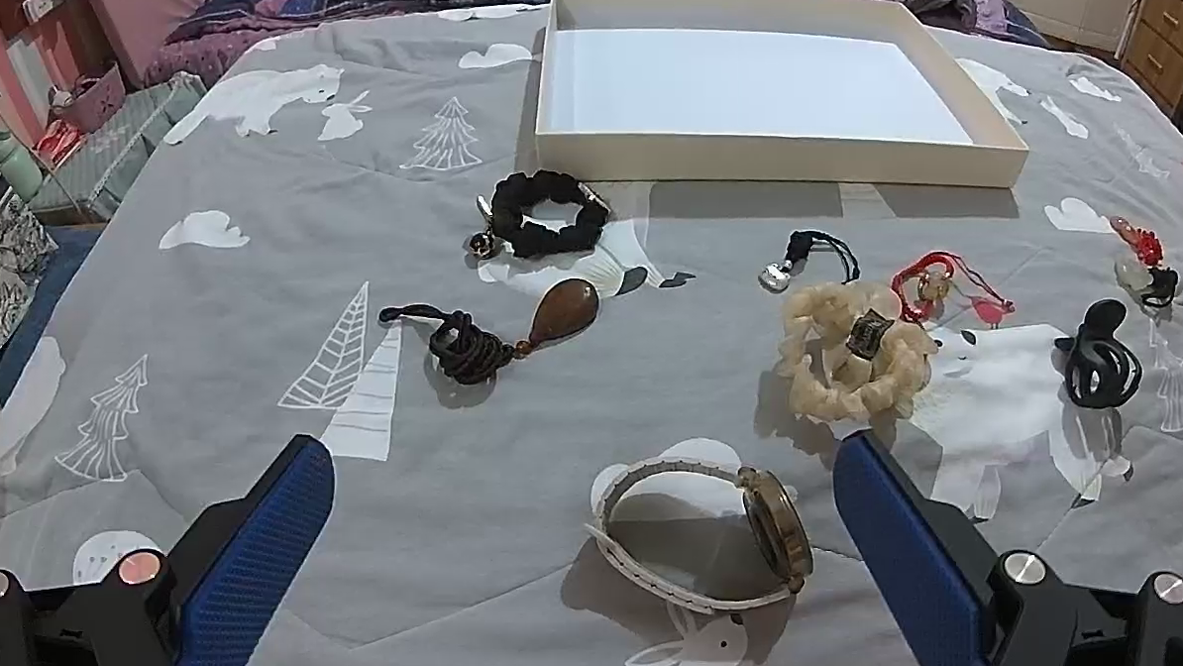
the black scrunchie at <516, 193> - width	62 mm.
the cream scrunchie at <857, 390> range from camera	232 mm.
